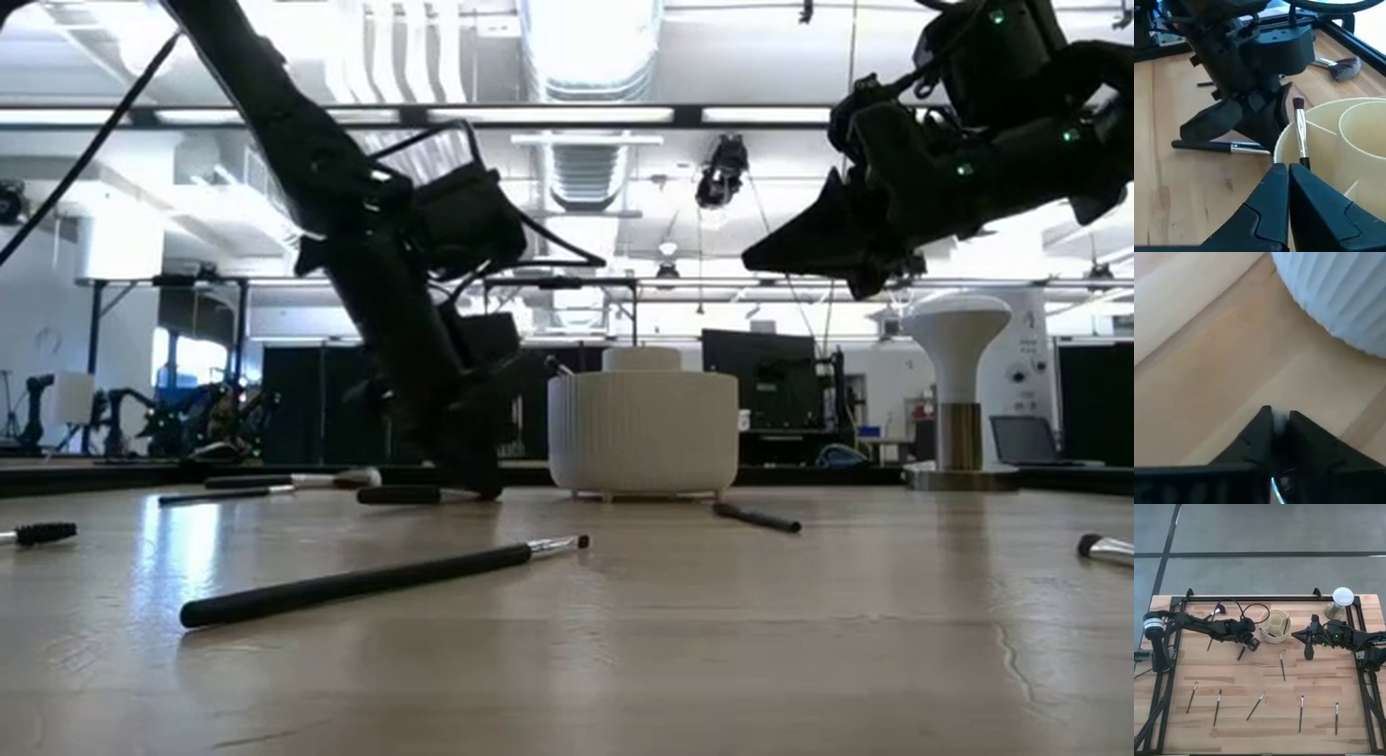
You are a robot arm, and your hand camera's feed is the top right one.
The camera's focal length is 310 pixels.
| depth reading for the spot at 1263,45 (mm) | 279 |
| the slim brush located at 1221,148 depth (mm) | 367 |
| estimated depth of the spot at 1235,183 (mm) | 331 |
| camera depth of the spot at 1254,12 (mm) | 245 |
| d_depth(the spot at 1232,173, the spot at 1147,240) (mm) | 60 |
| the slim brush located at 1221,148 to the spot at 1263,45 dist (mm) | 139 |
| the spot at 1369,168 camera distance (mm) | 191 |
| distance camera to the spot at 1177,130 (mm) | 413 |
